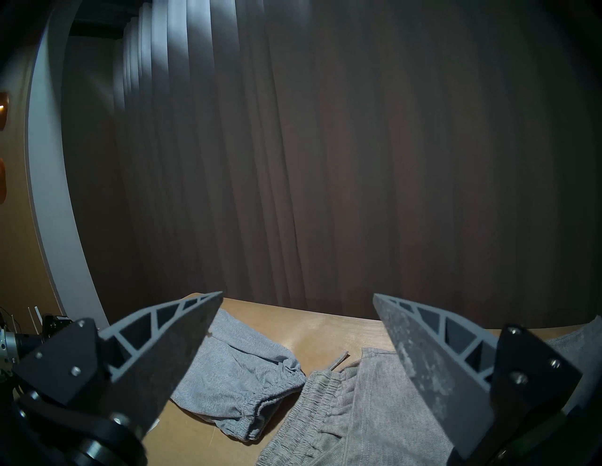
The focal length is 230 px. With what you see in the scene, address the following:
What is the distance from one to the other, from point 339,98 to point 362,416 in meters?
0.978

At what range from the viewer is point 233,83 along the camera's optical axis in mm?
1084

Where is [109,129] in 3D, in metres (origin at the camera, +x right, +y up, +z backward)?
(-1.714, 0.929, -1.787)

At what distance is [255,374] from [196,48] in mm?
1614

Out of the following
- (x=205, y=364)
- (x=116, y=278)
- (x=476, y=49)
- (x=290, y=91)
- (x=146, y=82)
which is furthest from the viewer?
(x=116, y=278)

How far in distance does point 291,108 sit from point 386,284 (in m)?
0.870

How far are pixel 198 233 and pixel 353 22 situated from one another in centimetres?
139.4

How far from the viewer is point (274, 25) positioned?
3.005 feet

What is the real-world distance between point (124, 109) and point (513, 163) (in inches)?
100.55

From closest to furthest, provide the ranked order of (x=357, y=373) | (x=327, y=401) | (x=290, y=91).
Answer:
(x=327, y=401) < (x=357, y=373) < (x=290, y=91)

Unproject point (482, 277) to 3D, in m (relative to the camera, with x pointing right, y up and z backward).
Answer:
(0.674, -0.168, -0.751)

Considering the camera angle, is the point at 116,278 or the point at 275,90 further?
the point at 116,278

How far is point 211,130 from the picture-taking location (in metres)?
1.223

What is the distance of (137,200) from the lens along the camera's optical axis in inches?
71.95

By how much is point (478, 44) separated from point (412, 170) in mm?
496

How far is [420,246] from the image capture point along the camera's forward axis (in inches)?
33.29

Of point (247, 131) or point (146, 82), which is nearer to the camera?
point (247, 131)

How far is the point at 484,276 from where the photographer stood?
2.447ft

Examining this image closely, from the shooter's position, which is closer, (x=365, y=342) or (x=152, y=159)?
(x=365, y=342)

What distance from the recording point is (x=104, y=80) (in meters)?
1.679

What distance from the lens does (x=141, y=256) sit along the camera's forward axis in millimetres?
2046

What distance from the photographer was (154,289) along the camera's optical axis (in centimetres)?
205.4

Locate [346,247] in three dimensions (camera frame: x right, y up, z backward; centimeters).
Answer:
(21.5, -7.1, -100.1)
